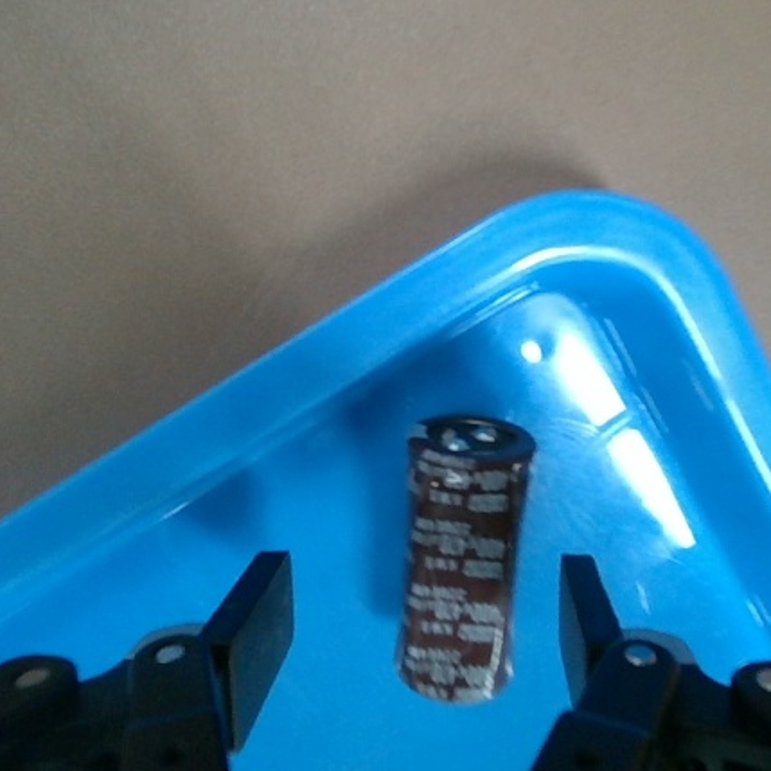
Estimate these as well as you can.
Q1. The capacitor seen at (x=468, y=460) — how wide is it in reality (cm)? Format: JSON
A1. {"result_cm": 2.4}

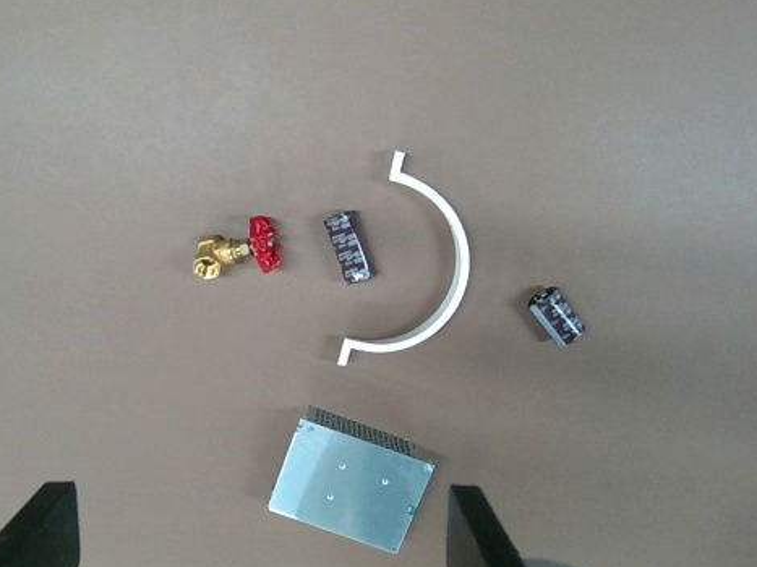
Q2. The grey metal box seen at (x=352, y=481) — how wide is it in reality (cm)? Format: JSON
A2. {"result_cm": 12.9}

